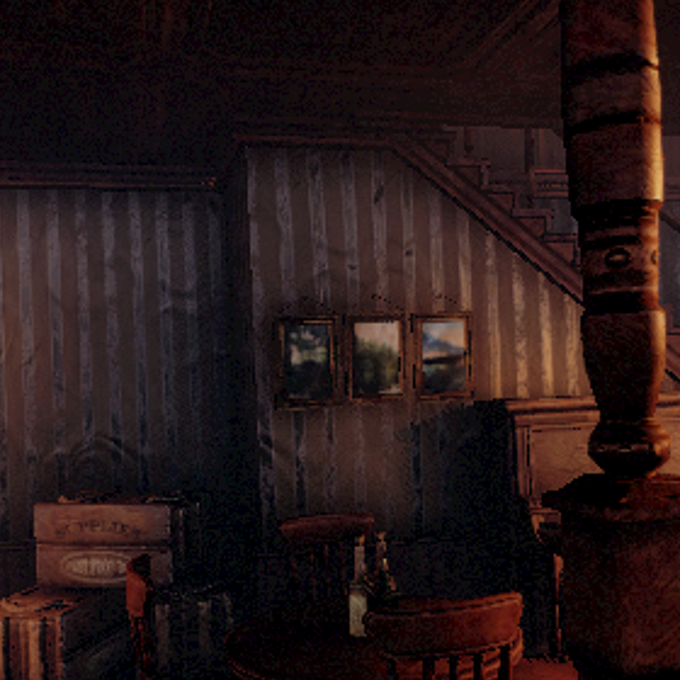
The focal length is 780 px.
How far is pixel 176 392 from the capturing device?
6615mm

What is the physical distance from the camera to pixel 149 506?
5.32 metres

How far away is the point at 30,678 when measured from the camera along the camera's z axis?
4923 millimetres

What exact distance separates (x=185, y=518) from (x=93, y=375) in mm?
1663

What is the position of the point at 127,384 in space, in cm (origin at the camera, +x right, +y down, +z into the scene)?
(-180, 39, 652)

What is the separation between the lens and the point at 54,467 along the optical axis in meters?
6.31

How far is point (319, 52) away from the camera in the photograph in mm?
4620

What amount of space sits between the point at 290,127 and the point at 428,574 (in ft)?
11.2

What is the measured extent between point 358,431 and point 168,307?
82.7 inches

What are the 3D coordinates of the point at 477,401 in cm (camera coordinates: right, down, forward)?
(102, 48, 581)

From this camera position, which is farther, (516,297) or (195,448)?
(195,448)

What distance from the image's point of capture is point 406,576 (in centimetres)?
565

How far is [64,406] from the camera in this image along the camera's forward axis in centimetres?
637

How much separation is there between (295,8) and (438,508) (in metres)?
3.57

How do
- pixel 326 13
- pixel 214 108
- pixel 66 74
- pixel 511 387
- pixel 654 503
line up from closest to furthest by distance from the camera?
pixel 654 503, pixel 326 13, pixel 66 74, pixel 214 108, pixel 511 387

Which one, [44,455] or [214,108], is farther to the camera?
[44,455]

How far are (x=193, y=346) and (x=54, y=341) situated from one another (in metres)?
1.13

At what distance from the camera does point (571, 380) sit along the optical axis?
243 inches

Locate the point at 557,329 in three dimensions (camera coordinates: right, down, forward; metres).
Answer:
(1.71, -0.07, 6.17)

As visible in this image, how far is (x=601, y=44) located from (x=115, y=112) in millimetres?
4070

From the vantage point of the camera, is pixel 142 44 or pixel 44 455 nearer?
pixel 142 44

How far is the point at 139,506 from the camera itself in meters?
5.34

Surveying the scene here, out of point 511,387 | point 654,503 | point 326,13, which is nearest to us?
point 654,503
